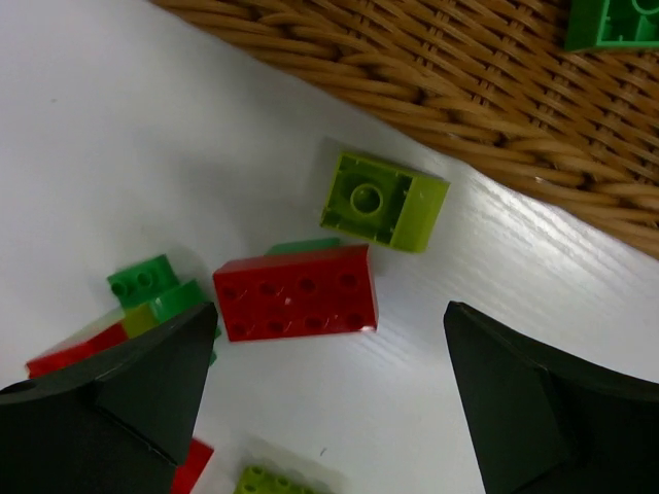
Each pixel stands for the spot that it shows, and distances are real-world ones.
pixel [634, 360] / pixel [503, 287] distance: 7.2 cm.
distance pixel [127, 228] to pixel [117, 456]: 14.9 cm.
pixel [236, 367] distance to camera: 22.0 cm.
